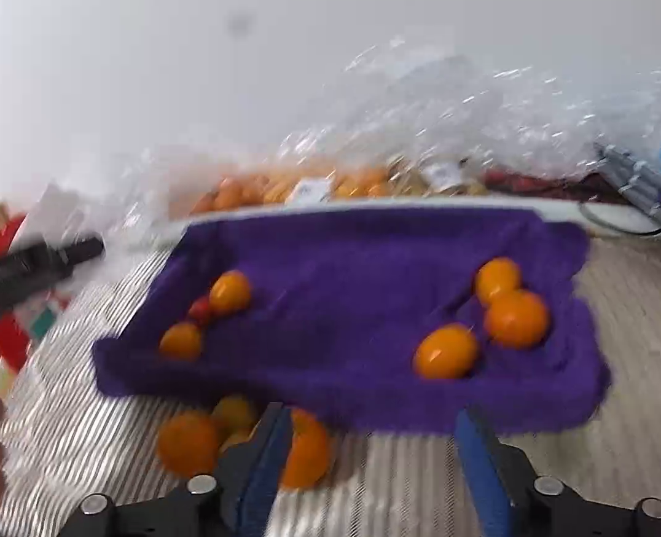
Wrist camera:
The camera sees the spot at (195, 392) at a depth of 23.0 centimetres.
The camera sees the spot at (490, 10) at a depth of 38.0 centimetres.
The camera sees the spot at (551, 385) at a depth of 15.9 centimetres.
